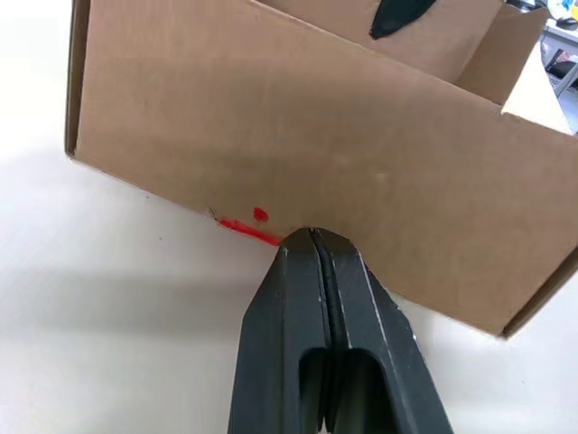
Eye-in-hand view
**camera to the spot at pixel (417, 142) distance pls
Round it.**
Approx. 8 cm.

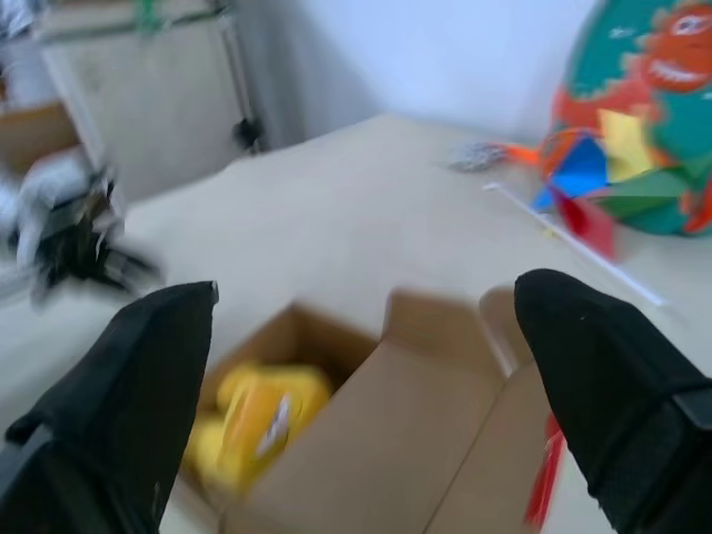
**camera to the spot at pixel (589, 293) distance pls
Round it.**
Approx. 8 cm.

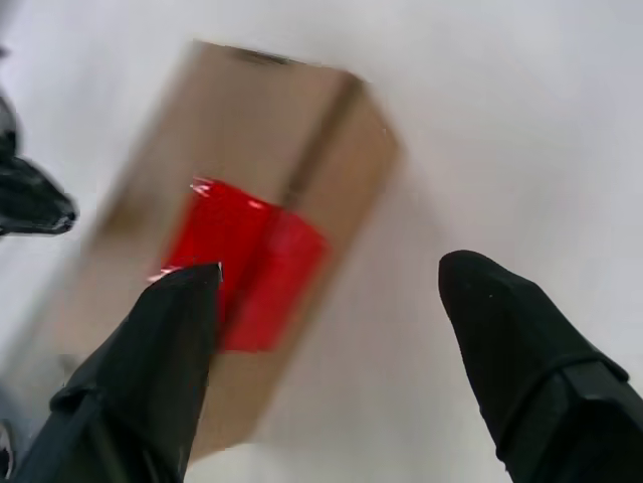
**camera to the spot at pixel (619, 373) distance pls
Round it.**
Approx. 6 cm.

